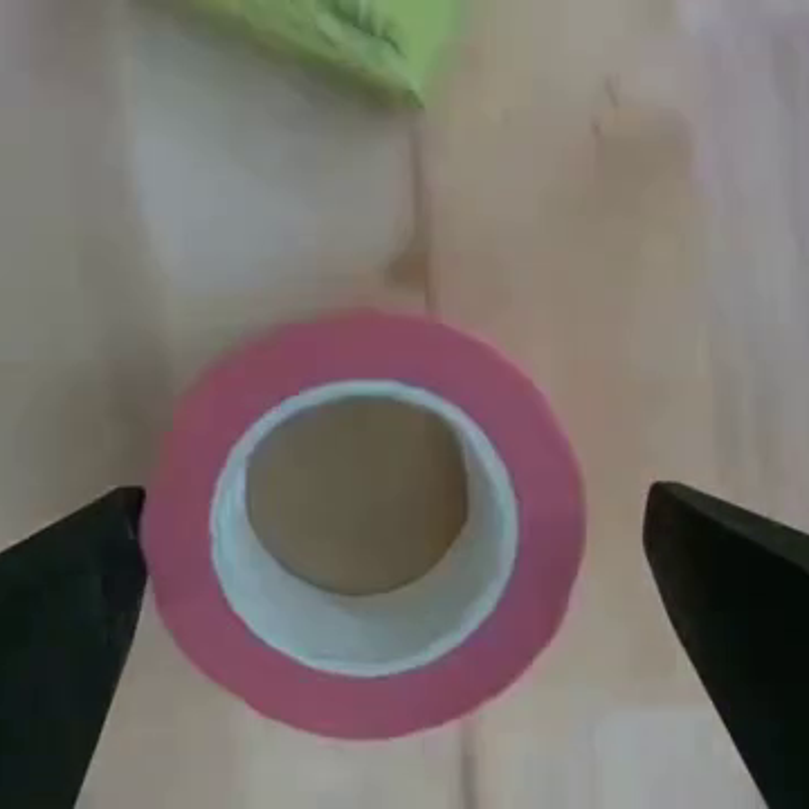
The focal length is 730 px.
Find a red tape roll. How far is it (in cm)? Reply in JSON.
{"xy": [365, 666], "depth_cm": 10.6}
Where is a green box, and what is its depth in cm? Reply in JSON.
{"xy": [376, 37], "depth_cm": 10.6}
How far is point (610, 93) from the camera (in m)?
0.119
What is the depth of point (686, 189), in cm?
12.1
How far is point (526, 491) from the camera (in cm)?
10.2
